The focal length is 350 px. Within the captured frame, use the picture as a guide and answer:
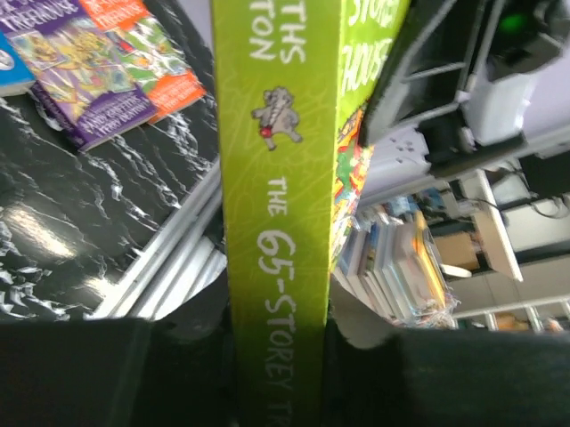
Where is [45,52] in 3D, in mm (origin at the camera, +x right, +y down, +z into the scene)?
(-277, -190, 396)

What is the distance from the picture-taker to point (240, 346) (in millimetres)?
87

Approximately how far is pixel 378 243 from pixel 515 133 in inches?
16.86

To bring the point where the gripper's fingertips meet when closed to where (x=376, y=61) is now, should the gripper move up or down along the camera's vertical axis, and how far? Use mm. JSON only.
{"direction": "up", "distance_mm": 82}

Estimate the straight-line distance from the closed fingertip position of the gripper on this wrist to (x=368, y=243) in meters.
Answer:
0.77

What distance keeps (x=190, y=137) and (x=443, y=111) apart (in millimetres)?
482

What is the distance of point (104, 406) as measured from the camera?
4.5 centimetres

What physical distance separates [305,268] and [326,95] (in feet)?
0.12

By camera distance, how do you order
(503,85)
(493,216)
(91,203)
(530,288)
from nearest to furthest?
(503,85)
(91,203)
(493,216)
(530,288)

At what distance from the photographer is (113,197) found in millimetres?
436

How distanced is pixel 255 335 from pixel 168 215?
44.9 centimetres

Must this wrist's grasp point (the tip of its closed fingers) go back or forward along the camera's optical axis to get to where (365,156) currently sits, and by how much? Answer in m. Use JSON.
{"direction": "forward", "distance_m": 0.024}

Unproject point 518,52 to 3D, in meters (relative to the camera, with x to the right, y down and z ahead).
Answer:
(0.181, -0.128, 0.267)

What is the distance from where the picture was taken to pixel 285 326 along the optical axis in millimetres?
85

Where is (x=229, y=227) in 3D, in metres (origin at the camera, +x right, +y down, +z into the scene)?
(-0.012, 0.002, 0.076)

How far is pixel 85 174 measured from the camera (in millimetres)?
414

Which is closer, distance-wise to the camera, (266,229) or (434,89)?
(266,229)

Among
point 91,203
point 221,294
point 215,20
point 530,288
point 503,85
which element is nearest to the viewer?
point 215,20

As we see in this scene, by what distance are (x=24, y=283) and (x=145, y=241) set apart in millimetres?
147

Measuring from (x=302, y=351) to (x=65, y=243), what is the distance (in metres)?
0.37

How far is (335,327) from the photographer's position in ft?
0.28

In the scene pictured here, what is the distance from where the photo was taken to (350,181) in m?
0.16

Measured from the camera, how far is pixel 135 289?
0.42 meters

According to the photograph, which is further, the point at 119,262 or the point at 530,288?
the point at 530,288

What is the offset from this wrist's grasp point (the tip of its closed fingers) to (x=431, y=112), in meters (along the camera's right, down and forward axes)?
(0.082, -0.077, 0.042)

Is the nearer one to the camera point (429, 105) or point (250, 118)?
point (250, 118)

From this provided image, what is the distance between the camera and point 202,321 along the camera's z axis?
8.6 cm
